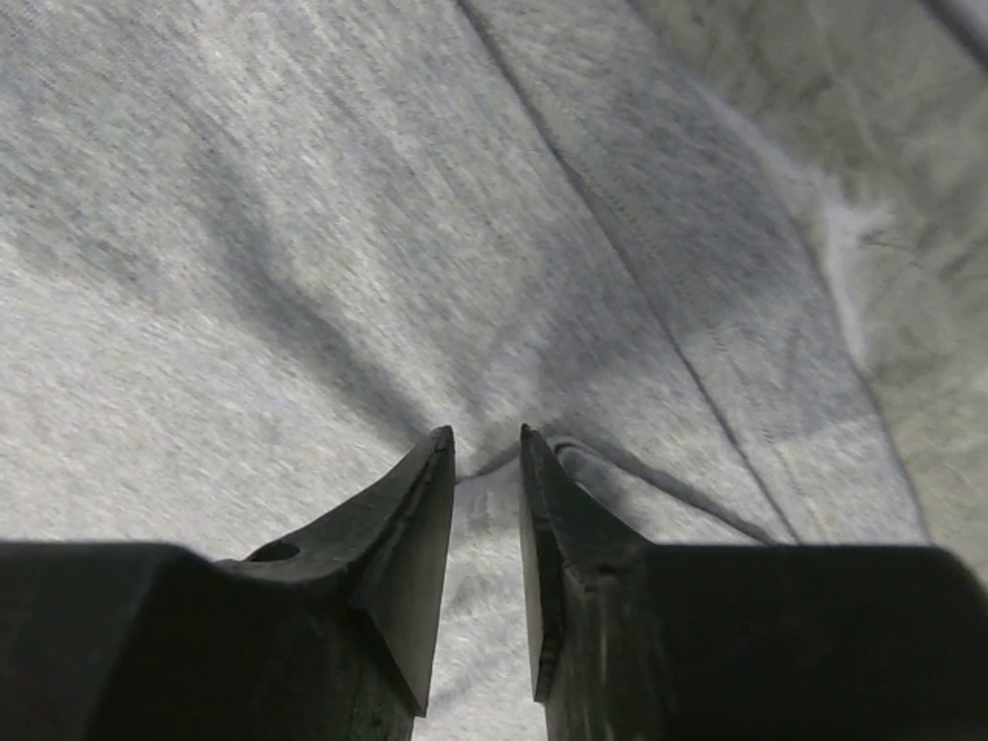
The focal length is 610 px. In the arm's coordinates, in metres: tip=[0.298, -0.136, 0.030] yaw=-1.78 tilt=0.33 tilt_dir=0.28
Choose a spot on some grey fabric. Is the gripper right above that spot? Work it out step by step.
Grey fabric: pixel (311, 235)
Where the gripper would land: (496, 404)
Gap right in the picture ≈ -0.043 m
Gap up in the picture ≈ 0.045 m
Picture right, in the arm's axes = (cos(yaw), sin(yaw)) = (cos(-1.78), sin(-1.78)) = (-0.208, -0.978)
Picture up, in the arm's axes = (-sin(yaw), cos(yaw)) = (0.978, -0.208)
Move = gap right × picture right + gap up × picture up = -0.043 × (-0.208, -0.978) + 0.045 × (0.978, -0.208) = (0.053, 0.033) m
Goal = tip + move = (0.298, -0.136) + (0.053, 0.033) = (0.351, -0.103) m
Length of the move = √(0.053² + 0.033²) = 0.062 m
Lined up (within 0.02 m)? 0.062 ≥ 0.02, so no
